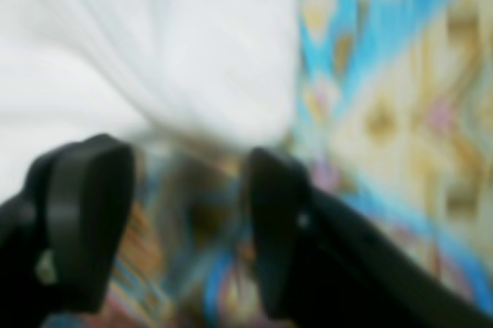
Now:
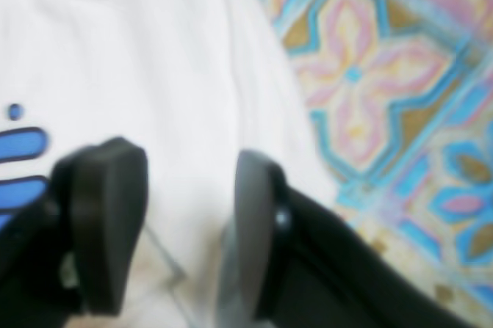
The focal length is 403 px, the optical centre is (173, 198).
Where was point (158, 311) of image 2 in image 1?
[183, 75]
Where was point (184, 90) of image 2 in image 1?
out of view
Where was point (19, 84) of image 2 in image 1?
out of view
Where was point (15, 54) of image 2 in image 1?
out of view
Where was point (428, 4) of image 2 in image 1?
out of view
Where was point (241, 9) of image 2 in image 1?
out of view
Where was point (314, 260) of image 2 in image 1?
on the gripper
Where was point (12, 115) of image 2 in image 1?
out of view
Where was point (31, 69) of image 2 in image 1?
out of view
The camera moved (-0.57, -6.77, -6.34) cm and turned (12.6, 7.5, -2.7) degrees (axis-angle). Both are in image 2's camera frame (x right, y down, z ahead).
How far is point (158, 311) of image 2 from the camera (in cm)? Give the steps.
Match in image 1: (183, 75)
Lens distortion: small
With the camera's turn undone = (183, 75) rotated by (-12.6, -7.5, 2.7) degrees = (134, 166)
Disparity in y = 166 - 311 = -145 px
Pixels from centre = 166 - 198 = -32 px
Depth = (focal length * move down - pixels from centre * move ahead) / disparity = (403 * (-6.77) - (-32) * (-6.34)) / (-145) = (-2728.31 - 202.88) / (-145) = -2931.19 / (-145) = 20.2 cm
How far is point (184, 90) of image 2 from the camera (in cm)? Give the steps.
Match in image 1: out of view, so can't triangulate
Depth: about 20.9 cm
